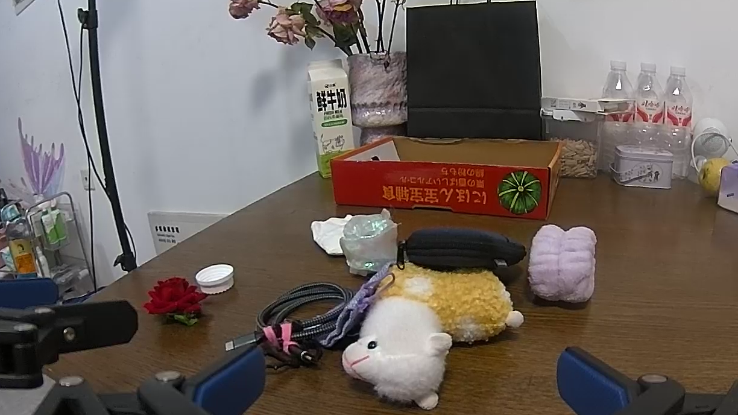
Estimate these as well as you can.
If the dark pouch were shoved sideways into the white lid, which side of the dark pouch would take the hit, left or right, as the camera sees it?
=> left
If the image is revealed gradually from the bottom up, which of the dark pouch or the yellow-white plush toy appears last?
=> the dark pouch
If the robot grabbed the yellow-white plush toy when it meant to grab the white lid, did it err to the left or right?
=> right
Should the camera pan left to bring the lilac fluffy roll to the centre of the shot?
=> no
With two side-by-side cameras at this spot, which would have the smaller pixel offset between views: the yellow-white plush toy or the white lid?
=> the white lid
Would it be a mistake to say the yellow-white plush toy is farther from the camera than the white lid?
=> yes
